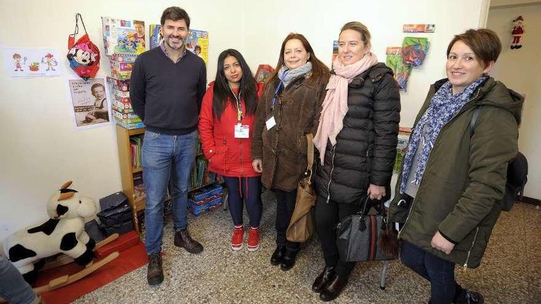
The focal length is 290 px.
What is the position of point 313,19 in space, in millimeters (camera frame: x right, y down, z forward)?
(383, -1172, 2578)

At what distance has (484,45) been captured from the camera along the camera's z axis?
1050 millimetres

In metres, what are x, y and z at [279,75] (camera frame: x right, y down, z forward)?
(0.05, -0.46, 1.73)

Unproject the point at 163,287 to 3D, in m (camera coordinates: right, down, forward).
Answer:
(-0.66, 0.84, 1.81)

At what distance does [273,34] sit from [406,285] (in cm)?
240

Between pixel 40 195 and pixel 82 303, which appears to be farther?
pixel 40 195

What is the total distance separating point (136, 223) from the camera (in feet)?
7.41

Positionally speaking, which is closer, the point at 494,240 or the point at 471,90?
the point at 471,90

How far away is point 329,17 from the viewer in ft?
8.13

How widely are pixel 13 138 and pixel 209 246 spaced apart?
1.44m

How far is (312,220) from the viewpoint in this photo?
1.84m

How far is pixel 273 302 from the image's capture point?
170 cm

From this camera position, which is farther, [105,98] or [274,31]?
[274,31]

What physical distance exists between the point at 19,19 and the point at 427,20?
259cm

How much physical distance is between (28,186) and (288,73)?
6.07ft

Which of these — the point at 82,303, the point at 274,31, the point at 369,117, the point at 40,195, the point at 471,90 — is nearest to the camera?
the point at 471,90

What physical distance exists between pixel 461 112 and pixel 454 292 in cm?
85

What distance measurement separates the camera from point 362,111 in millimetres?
1386

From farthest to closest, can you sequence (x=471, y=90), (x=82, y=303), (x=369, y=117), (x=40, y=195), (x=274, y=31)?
(x=274, y=31) > (x=40, y=195) > (x=82, y=303) > (x=369, y=117) > (x=471, y=90)

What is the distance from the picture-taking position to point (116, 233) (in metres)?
2.20

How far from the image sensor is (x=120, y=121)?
2.14 m

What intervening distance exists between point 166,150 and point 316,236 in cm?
133

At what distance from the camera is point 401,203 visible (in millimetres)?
1359
